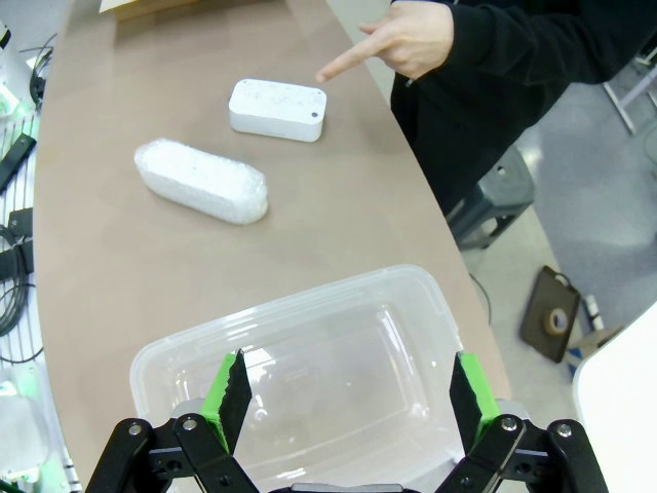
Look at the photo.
Pick the nearer of the bare clock at (277, 109) and the tub at (308, 296).
A: the tub
B: the bare clock
=> A
Pick the nearer of the spot at (452, 327) and the spot at (321, 125).
A: the spot at (321, 125)
B: the spot at (452, 327)
=> B
Pick the nearer of the spot at (70, 263) and the spot at (18, 318).
A: the spot at (70, 263)
B: the spot at (18, 318)
=> A
Pick the nearer of the spot at (112, 83) and the spot at (90, 354).
A: the spot at (112, 83)
B: the spot at (90, 354)
=> B
